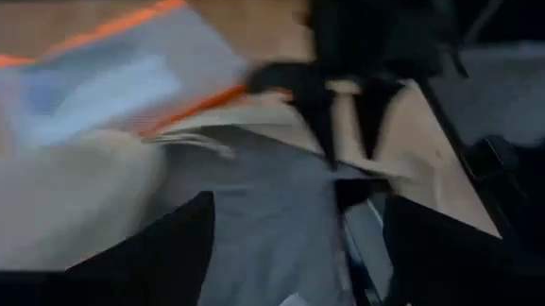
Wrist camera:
Which sits closer to the camera, pixel 222,190 or pixel 194,3, in this frame?

Pixel 222,190

Of pixel 271,131 and pixel 260,269, which lies nearer to the camera?

Pixel 260,269

Compute the depth of pixel 163,273 in camera coordinates.

2.5 inches

How far from the camera would you say pixel 385,93 is?

10.8 inches

From the camera, how far is pixel 229,102?

17.1 inches

